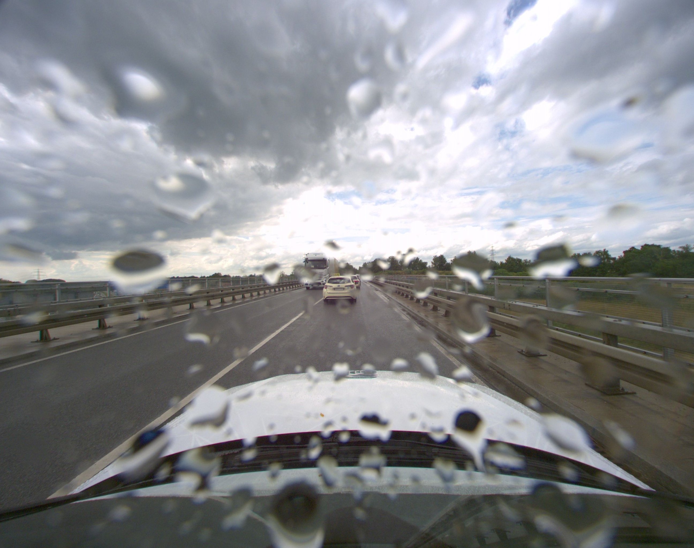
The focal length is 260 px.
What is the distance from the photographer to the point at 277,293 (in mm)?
21179

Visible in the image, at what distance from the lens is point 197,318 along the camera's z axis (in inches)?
367

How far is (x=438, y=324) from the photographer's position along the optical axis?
7.13 m

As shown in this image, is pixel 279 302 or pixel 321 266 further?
pixel 321 266

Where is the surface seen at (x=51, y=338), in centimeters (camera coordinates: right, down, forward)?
(-699, 152, 604)

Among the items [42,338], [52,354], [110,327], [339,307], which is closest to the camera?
[52,354]

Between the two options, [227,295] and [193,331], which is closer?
[193,331]

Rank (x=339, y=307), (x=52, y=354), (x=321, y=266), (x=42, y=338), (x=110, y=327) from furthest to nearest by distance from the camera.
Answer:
(x=321, y=266)
(x=339, y=307)
(x=110, y=327)
(x=42, y=338)
(x=52, y=354)

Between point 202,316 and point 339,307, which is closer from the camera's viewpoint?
point 202,316

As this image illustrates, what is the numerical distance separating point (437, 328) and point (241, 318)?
6.63 m

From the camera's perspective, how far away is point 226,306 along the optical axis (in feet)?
41.9

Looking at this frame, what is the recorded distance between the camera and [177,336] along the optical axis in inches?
263

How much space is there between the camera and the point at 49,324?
19.1ft

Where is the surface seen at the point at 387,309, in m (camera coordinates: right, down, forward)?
(1.46, 1.51, 10.83)

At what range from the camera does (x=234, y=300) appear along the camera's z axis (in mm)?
15261

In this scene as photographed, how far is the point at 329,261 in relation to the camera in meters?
30.6

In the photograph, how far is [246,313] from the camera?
1047 centimetres

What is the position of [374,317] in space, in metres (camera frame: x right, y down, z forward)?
(0.77, 1.52, 8.94)

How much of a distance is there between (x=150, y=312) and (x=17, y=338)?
4.30 m

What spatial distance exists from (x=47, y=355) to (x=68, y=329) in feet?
8.57

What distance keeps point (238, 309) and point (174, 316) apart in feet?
8.82

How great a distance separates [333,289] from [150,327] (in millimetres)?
7190

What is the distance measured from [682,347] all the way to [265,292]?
139ft
